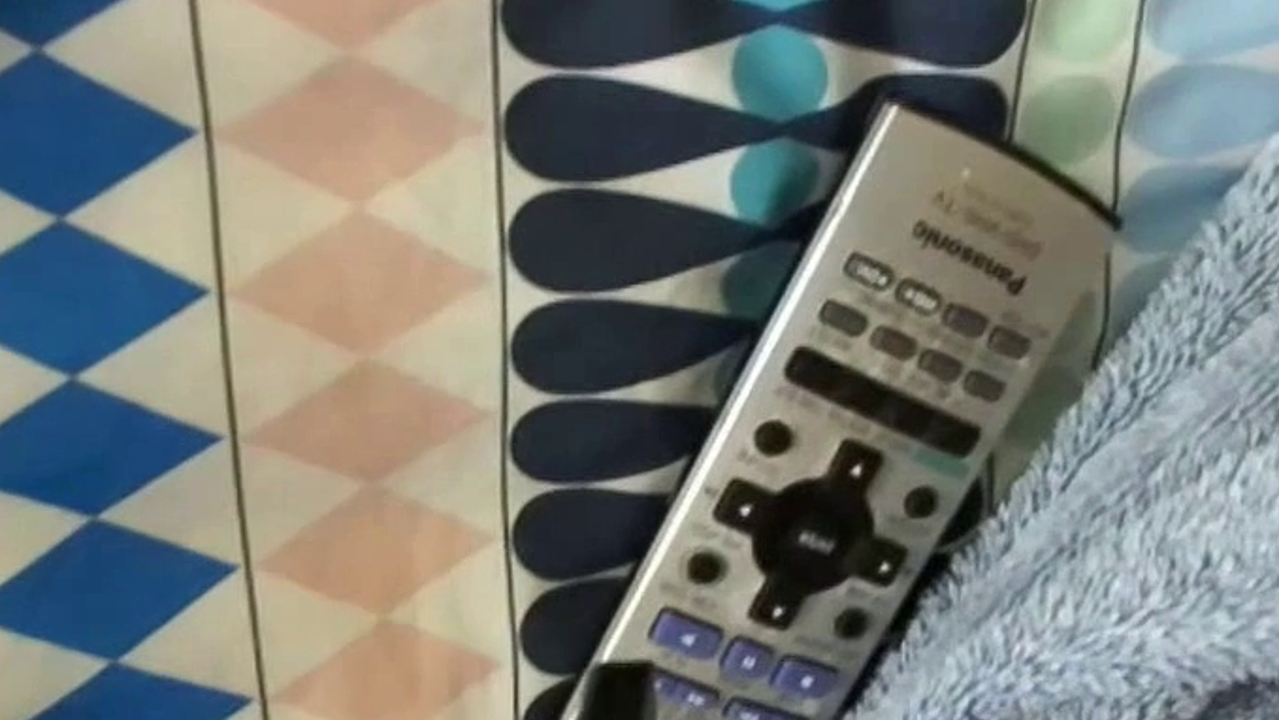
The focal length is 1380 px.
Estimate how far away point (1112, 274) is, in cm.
26.5
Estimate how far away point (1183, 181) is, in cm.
26.0
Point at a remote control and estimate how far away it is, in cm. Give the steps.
Position in the image: (944, 279)
Opposite edges: (703, 446), (923, 562)
Apparent size = sqrt((923 - 703)**2 + (562 - 446)**2) = 249 px
Actual size ~ 4.9 cm
Depth = focal length * actual size / apparent size = 1380 * 4.9 / 249 = 27.2 cm
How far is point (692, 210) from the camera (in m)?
0.246
